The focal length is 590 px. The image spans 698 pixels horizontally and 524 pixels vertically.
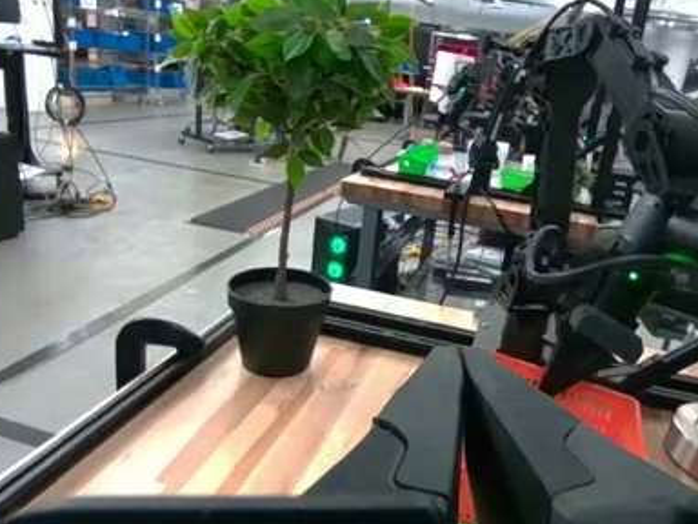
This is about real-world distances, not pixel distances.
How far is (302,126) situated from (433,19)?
200.82 inches

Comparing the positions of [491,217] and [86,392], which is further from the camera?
[86,392]

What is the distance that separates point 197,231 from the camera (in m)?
3.909

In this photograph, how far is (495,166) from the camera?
185.8 centimetres

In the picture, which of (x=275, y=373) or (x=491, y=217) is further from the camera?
(x=491, y=217)

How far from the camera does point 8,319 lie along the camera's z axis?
8.625 ft

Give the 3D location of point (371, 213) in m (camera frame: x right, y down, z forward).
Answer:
(0.090, -0.182, 2.246)

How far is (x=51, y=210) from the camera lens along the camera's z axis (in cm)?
408.5

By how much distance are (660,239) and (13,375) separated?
231.0 centimetres

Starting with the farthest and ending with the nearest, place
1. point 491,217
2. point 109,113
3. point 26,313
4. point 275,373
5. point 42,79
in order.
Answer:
point 109,113
point 42,79
point 26,313
point 491,217
point 275,373

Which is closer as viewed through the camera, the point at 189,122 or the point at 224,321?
the point at 224,321

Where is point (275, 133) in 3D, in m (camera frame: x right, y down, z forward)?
(-0.076, -0.136, 0.640)

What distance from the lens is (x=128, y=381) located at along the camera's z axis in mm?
697

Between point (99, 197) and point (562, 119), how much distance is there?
13.471 ft

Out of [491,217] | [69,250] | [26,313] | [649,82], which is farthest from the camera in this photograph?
[69,250]

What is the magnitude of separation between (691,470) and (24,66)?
4.511m

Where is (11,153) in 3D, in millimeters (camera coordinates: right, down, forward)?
(-1845, -594, 3449)

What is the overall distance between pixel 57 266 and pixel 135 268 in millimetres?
376

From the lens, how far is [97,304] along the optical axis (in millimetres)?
2826

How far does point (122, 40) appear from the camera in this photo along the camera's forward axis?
19.118 ft

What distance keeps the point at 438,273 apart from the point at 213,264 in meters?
1.299

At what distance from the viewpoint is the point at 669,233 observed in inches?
19.19

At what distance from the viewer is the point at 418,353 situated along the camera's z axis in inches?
30.75
